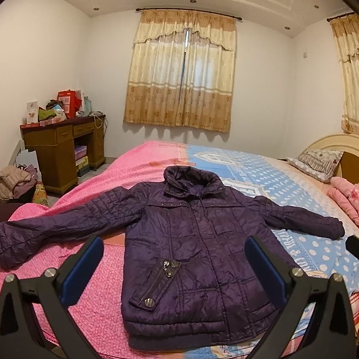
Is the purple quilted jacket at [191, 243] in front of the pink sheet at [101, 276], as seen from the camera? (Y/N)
N

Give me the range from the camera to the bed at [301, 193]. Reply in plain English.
Estimated at 76.0 centimetres.

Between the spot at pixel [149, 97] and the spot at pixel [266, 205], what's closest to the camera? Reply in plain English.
The closer one is the spot at pixel [266, 205].

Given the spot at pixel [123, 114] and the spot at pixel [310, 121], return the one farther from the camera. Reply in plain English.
The spot at pixel [123, 114] sits farther back.

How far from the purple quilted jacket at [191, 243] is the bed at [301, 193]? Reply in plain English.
It's about 77.8 centimetres.

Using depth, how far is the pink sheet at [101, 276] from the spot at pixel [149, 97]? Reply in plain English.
I get 215.1 centimetres.

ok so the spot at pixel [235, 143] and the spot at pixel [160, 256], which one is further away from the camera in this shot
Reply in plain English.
The more distant is the spot at pixel [235, 143].

